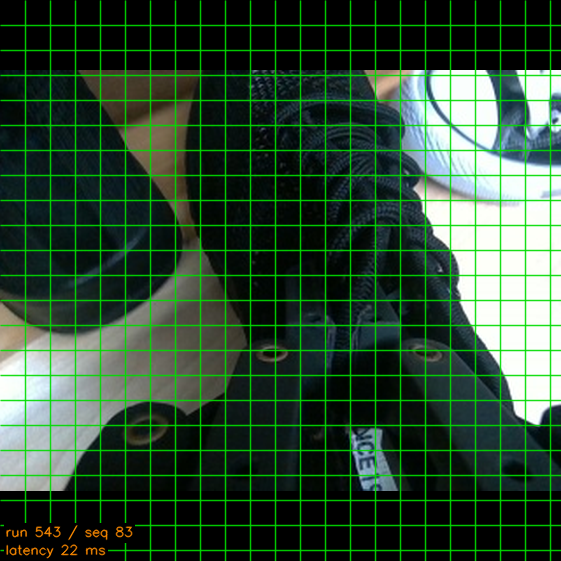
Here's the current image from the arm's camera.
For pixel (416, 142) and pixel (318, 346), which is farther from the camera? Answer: pixel (416, 142)
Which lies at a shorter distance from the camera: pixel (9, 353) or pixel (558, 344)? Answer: pixel (9, 353)
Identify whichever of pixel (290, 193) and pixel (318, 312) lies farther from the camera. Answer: pixel (290, 193)
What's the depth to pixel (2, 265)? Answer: ~5.1 in
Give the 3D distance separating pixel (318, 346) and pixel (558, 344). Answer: ~8.2 in
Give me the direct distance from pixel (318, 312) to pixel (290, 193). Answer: ~1.9 in
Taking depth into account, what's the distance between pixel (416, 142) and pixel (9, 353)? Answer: ~9.4 in
